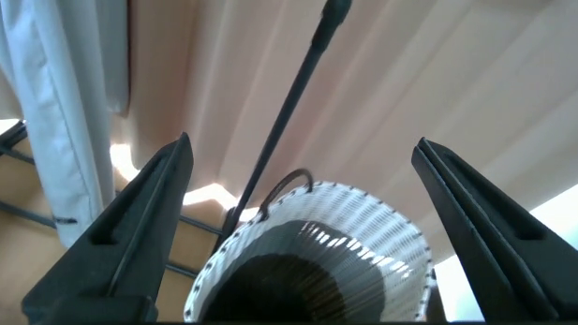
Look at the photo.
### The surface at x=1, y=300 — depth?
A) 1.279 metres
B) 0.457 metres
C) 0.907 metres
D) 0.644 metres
D

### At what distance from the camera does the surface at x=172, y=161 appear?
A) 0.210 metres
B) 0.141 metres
B

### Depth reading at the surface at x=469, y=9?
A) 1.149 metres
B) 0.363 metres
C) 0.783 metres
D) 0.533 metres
D

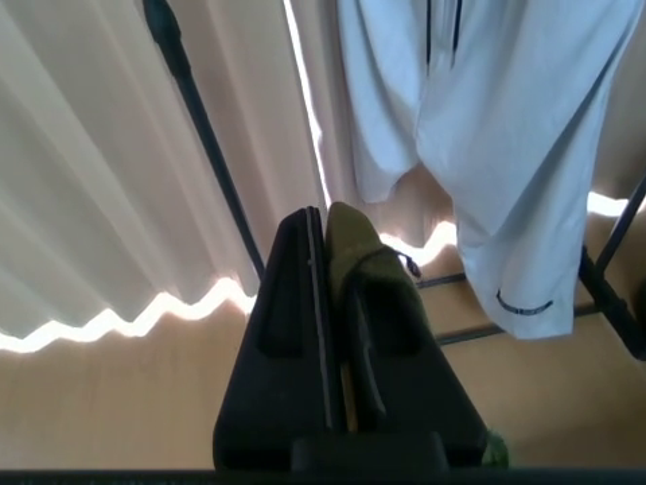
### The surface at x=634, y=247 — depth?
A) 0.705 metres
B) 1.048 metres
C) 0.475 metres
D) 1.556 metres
B

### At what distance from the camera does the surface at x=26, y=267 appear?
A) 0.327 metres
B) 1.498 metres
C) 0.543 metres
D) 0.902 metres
D

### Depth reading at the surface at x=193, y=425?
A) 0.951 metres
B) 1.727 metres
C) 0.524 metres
A

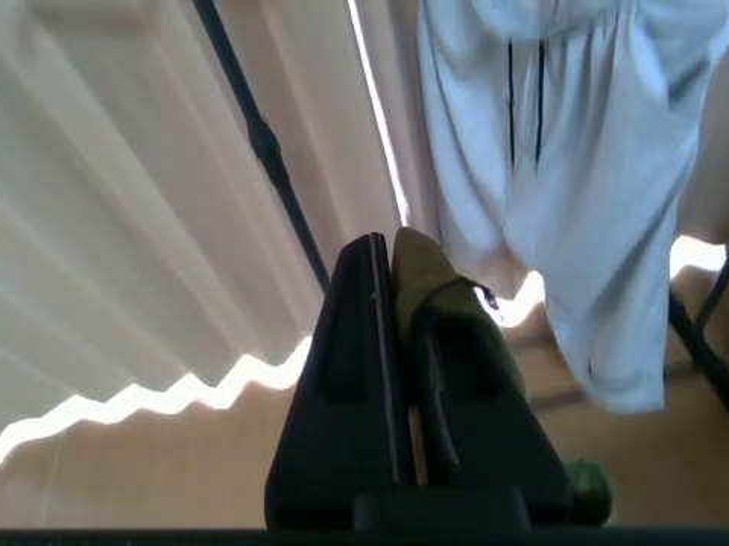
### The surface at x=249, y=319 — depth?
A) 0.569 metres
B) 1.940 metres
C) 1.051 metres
C

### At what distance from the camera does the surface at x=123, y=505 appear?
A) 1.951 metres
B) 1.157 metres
B

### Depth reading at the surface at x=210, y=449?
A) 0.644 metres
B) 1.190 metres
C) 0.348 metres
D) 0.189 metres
B

